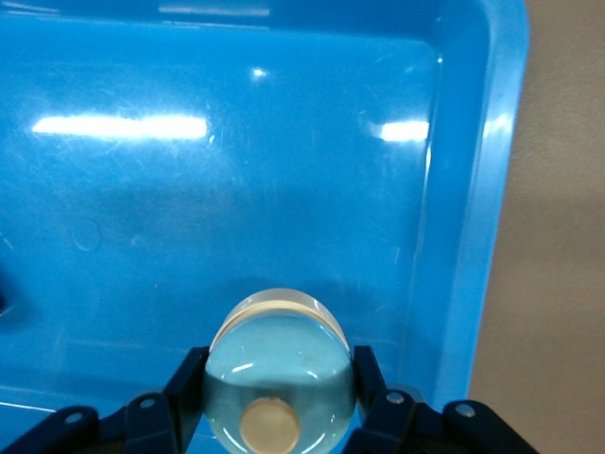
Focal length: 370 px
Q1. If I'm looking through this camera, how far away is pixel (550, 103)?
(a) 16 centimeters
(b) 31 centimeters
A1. a

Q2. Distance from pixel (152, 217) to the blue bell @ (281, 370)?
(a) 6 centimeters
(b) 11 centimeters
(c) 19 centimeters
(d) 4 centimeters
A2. b

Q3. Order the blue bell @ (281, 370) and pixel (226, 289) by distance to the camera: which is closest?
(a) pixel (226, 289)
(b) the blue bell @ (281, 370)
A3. b

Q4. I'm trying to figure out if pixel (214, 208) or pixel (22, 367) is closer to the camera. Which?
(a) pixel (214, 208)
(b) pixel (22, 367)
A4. a

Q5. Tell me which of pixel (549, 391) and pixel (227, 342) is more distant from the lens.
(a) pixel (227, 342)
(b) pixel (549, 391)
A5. b

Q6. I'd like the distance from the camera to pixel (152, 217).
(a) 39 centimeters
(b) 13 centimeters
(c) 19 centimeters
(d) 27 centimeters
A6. c

